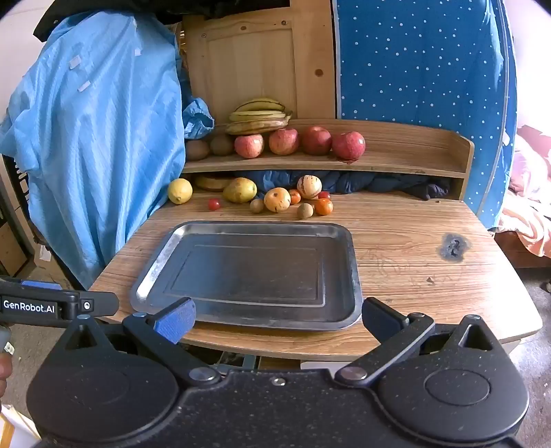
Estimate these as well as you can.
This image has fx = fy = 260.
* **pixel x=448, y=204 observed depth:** 18.3 inches
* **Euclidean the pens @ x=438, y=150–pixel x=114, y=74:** No pens in view
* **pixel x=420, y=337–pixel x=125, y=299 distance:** 14.2 inches
